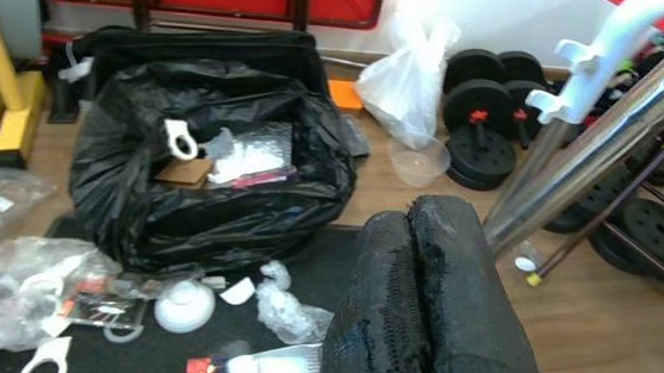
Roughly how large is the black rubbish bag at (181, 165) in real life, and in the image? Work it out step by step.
Physical size ≈ 46.1 cm
Endpoints: (72, 169), (352, 161)
Size in the image = sqrt((352 - 72)^2 + (169 - 161)^2) = 280 px
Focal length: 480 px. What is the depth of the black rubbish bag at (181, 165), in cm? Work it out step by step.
Depth = focal length * physical size / size in the image = 480 * 46.1 / 280 = 79.0 cm
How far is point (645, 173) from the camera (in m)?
1.051
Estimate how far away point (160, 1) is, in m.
1.113
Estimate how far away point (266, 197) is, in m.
0.842
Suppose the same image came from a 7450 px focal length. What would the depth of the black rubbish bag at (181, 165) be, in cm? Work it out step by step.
Depth = focal length * physical size / size in the image = 7450 * 46.1 / 280 = 1226.6 cm
